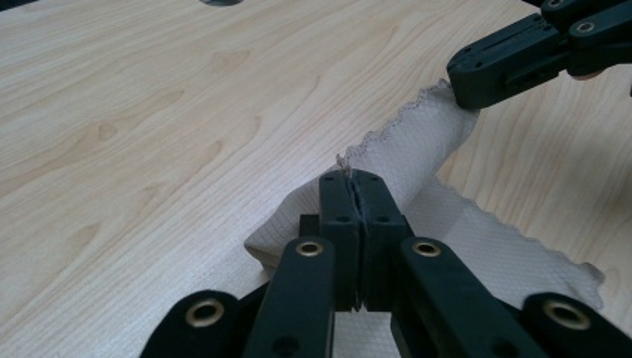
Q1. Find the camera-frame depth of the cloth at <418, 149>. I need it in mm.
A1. Approximately 128 mm.

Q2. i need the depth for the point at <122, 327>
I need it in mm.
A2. Approximately 147 mm.

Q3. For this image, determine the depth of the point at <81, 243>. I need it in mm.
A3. Approximately 166 mm.

